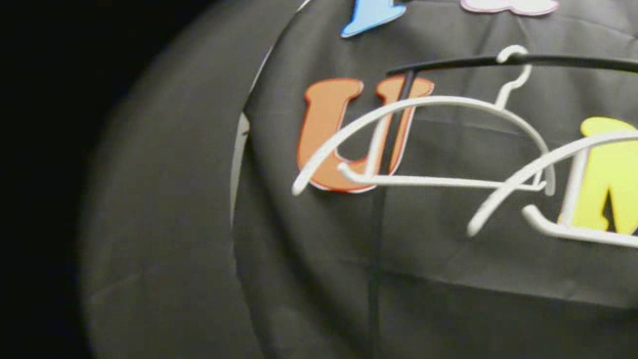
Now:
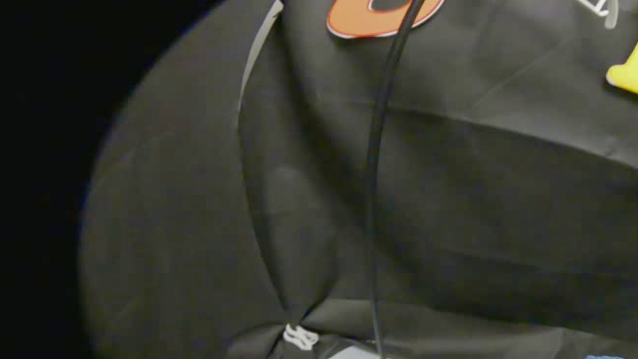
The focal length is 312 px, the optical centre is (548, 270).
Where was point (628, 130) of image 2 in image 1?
[584, 271]
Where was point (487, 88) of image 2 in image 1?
[456, 249]
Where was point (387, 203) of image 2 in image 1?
[386, 346]
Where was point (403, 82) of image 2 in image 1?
[382, 244]
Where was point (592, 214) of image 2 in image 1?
[564, 343]
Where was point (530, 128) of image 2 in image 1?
[498, 282]
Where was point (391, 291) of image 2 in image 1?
out of view
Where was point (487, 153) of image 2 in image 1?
[465, 305]
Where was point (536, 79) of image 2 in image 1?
[497, 238]
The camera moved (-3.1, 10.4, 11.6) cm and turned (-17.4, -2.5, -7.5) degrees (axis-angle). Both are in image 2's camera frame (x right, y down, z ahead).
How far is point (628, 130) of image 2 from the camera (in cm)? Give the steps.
Same point in image 1: (584, 271)
Lens distortion: too large to triangulate
Estimated depth: about 48.9 cm
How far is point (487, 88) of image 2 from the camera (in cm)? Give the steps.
Same point in image 1: (456, 249)
Lens distortion: too large to triangulate
Estimated depth: about 42.9 cm
